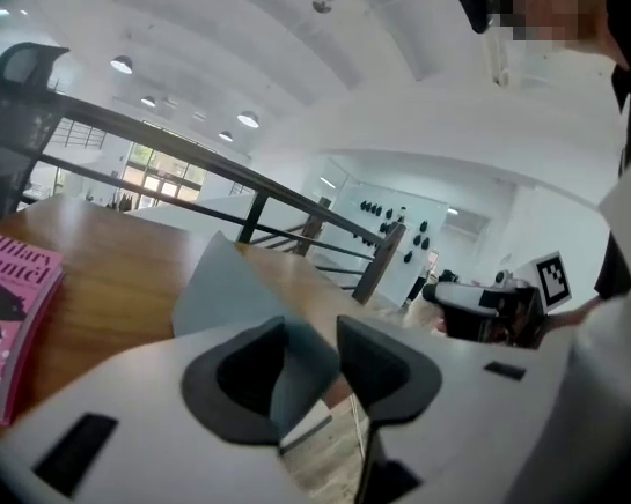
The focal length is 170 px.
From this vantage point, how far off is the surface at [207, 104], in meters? approx. 3.663 m
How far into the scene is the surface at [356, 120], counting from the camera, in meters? approx. 2.571 m
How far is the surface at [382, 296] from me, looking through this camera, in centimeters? approx. 374.5 cm
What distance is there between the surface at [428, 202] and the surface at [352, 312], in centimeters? approx. 398.3 cm
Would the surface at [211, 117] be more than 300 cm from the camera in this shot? yes
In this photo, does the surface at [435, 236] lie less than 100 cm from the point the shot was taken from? no
